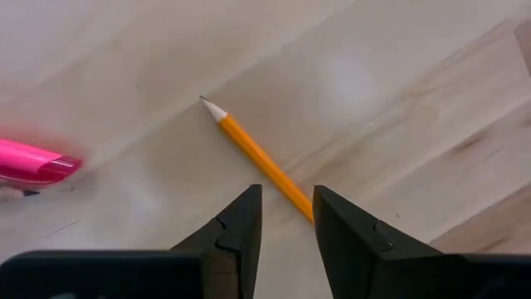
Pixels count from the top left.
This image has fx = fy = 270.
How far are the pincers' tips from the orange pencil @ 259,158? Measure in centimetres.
about 3.2 cm
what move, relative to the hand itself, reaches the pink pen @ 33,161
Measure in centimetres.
left by 11.3 cm, up by 1.1 cm and forward by 1.2 cm
